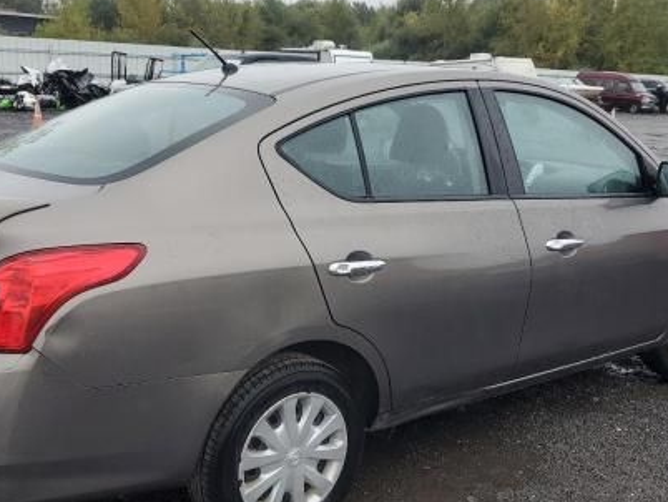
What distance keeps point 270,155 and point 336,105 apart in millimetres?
380

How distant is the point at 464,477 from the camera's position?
3.63 m

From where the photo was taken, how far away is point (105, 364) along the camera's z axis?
8.17 ft

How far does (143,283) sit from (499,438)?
2.16 meters

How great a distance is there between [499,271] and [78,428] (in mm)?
1747

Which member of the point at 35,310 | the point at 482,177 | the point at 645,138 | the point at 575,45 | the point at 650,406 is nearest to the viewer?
the point at 35,310

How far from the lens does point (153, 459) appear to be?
2.65m

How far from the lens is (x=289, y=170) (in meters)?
2.97

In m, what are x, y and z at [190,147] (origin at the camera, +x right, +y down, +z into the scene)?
(-0.48, -0.34, 2.87)

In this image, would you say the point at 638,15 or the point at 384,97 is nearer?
the point at 384,97

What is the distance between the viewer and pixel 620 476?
3703mm

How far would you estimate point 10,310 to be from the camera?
94.7 inches

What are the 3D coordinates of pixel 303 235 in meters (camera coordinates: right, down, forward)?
(-0.10, -0.05, 2.89)

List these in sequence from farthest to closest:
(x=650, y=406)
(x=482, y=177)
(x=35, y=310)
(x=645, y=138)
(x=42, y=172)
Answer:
(x=645, y=138) → (x=650, y=406) → (x=482, y=177) → (x=42, y=172) → (x=35, y=310)

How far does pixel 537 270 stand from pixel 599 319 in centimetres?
57

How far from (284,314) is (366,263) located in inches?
15.0

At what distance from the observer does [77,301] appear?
8.00 ft

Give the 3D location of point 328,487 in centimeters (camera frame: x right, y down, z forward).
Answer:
(-2, 86, 309)

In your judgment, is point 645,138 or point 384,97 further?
point 645,138

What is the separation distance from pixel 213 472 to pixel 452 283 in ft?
3.78

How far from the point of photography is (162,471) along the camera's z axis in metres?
2.68

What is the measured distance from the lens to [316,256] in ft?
9.49
